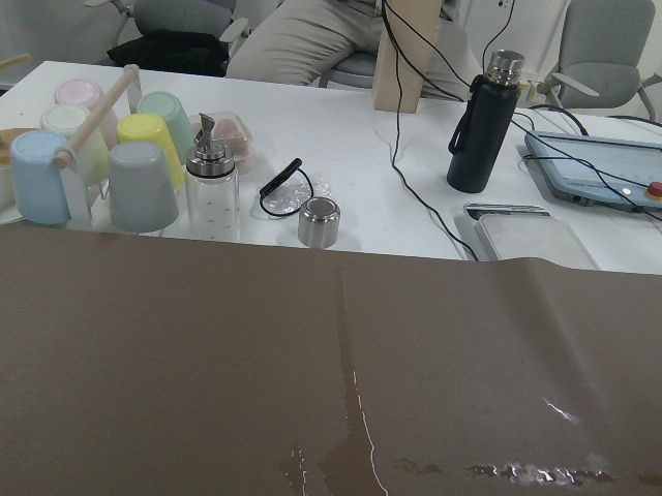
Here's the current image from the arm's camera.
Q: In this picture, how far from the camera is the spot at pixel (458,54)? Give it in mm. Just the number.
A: 1226
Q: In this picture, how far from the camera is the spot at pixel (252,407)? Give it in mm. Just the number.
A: 371
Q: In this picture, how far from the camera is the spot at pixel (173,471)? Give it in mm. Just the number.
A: 329
